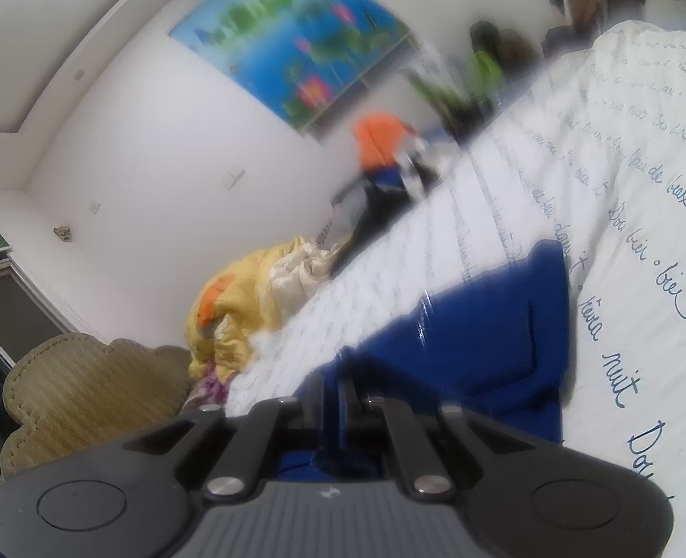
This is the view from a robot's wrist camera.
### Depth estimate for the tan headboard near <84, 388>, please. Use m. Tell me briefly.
The tan headboard near <84, 388> appears at a camera distance of 1.24 meters.

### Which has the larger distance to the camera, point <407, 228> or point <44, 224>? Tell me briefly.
As for point <407, 228> and point <44, 224>, the farther away is point <44, 224>.

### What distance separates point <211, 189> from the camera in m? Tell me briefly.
From the viewpoint of this photo, point <211, 189> is 2.27 meters away.

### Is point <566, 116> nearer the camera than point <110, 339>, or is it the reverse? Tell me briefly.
Checking point <566, 116> against point <110, 339>, the one with less depth is point <566, 116>.

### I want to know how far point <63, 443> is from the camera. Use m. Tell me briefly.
Point <63, 443> sits 0.92 meters from the camera.

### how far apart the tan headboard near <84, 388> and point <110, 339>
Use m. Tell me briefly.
A string stretched from the tan headboard near <84, 388> to point <110, 339> would measure 0.59 meters.

